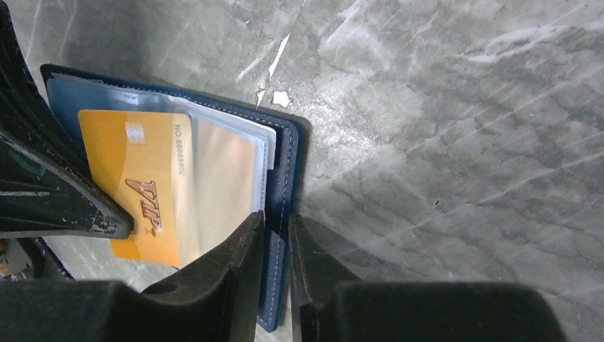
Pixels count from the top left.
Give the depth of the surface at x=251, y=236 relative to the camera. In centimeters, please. 11.3 centimeters
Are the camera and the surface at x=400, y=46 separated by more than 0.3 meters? No
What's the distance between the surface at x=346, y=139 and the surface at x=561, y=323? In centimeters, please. 8.6 centimeters
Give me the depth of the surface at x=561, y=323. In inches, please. 4.3 inches
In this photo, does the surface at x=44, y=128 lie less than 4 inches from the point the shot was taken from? No
